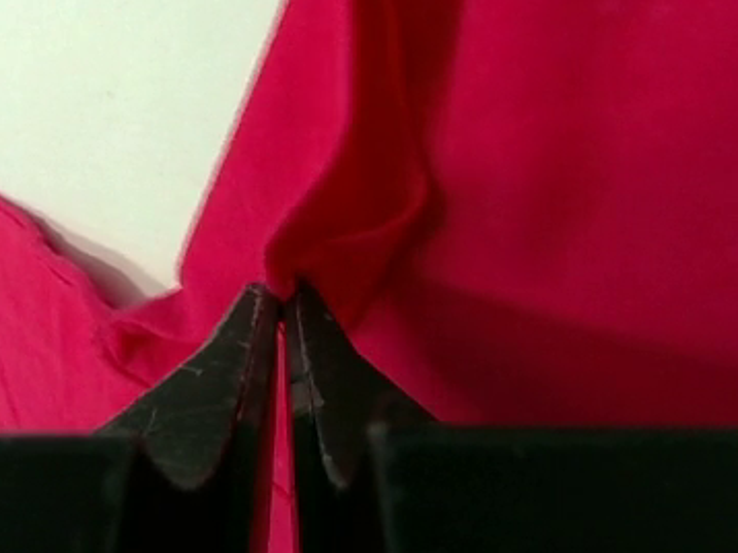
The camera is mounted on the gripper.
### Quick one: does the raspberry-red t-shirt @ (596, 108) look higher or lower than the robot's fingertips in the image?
higher

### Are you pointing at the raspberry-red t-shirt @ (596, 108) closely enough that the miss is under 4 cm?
nope

